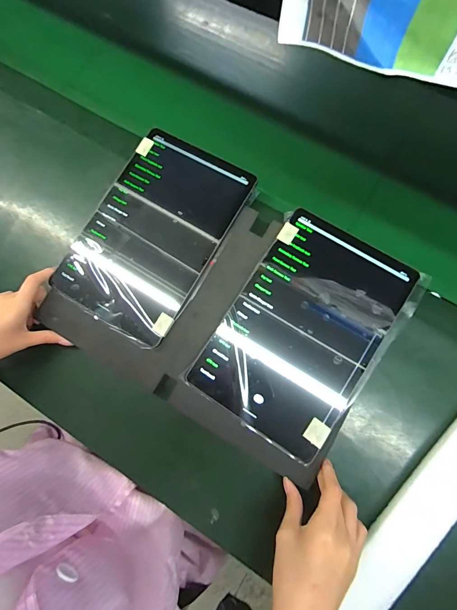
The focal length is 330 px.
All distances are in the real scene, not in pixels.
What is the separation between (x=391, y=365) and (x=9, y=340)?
452 millimetres

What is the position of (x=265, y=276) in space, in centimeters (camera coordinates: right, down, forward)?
(4.6, -3.5, 40.2)

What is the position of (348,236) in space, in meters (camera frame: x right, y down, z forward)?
(0.148, -0.084, 0.403)

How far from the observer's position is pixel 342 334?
0.38m

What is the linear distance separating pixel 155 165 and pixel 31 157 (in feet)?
0.68

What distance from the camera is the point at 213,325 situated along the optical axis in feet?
1.29

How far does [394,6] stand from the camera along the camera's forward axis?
6.73 inches

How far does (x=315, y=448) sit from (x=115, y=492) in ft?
0.79

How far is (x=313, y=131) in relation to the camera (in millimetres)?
505

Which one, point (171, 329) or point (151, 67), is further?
point (151, 67)

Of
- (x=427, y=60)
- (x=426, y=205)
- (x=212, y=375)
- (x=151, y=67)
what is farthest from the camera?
(x=151, y=67)

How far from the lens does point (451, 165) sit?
21.70 inches

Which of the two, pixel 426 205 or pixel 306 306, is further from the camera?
pixel 426 205

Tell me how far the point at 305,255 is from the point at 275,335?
105mm

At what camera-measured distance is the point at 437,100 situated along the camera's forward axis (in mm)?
510

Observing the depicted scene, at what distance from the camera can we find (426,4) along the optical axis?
0.17m

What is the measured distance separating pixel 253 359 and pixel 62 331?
9.52 inches

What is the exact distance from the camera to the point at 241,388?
0.38 metres

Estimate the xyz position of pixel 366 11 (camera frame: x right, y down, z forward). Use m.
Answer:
(0.074, -0.157, 0.175)

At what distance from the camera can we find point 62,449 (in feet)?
1.25

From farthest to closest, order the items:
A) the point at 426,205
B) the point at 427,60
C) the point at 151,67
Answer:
the point at 151,67
the point at 426,205
the point at 427,60

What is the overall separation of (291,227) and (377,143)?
28.8 centimetres

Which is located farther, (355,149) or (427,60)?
(355,149)
